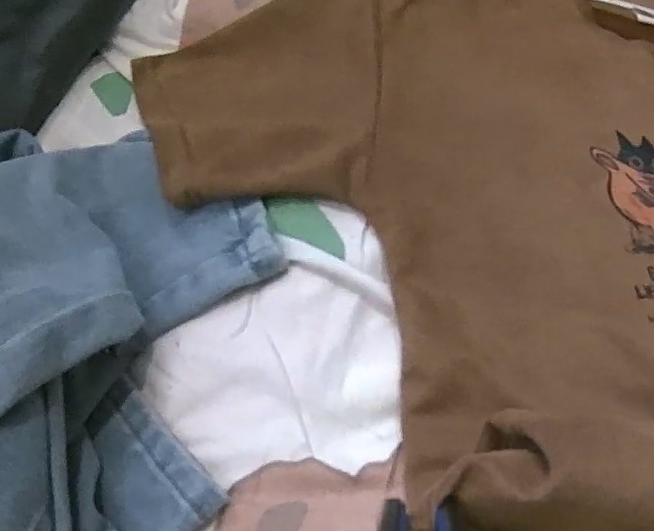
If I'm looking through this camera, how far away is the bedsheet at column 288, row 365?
10.8 in.
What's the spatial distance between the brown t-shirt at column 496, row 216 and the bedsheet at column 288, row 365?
6.0 in.
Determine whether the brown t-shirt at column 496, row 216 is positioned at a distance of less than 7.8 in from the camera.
No.
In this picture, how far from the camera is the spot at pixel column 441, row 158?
13.4 in.
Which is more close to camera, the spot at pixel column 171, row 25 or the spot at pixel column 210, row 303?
The spot at pixel column 210, row 303.
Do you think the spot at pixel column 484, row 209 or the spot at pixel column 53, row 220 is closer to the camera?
The spot at pixel column 53, row 220.
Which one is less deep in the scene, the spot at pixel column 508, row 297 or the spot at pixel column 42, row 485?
The spot at pixel column 42, row 485.
